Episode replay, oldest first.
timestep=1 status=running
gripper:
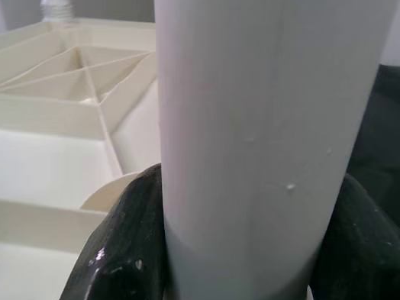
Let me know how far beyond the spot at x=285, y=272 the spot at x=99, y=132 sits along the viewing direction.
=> Roughly 19.3 centimeters.
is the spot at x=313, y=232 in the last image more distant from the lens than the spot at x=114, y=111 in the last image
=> No.
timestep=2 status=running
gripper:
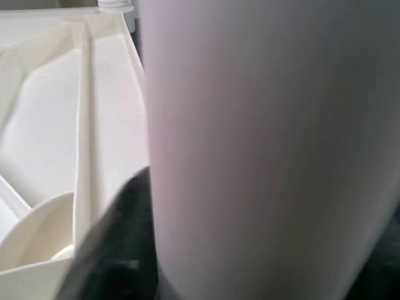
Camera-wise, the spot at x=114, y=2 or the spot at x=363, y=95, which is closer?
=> The spot at x=363, y=95.
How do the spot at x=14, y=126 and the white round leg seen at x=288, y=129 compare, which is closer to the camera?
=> The white round leg seen at x=288, y=129.
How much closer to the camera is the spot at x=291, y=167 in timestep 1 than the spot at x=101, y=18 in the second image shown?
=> 38.5 centimeters.
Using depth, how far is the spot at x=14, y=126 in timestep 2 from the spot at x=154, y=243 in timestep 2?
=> Roughly 22.5 centimeters.
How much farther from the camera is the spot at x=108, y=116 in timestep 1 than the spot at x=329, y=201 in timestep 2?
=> 22.3 centimeters.
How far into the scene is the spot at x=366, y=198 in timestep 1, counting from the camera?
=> Roughly 6.3 centimeters.
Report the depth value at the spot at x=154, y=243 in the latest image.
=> Roughly 6.0 centimeters.
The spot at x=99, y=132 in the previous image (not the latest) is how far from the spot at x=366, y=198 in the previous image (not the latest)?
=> Roughly 22.7 centimeters.
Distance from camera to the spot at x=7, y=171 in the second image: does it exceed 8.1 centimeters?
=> Yes.
